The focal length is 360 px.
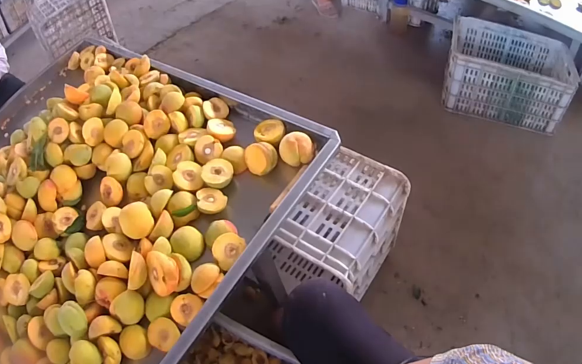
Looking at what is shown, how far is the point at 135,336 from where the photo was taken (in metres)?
0.513

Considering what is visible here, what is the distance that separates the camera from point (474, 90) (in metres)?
1.220

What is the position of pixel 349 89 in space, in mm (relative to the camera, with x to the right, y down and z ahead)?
(247, -394, 1501)

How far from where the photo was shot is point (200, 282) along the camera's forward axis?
0.555 metres

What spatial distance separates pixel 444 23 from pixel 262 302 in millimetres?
1746

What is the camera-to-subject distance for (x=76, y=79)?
1054 mm

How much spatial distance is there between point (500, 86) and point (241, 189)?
102.9cm

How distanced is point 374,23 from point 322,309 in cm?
170.8

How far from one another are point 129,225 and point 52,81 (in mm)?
883

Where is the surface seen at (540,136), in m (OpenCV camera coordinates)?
(1.022, -0.177, 1.226)

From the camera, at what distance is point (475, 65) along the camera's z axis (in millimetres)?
1140

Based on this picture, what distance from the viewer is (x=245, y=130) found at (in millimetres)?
798

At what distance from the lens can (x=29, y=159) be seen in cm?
68.8

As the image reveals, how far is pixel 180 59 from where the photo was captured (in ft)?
5.599

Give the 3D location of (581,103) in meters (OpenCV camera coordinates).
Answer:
(1.430, -0.371, 1.332)

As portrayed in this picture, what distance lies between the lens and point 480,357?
315mm
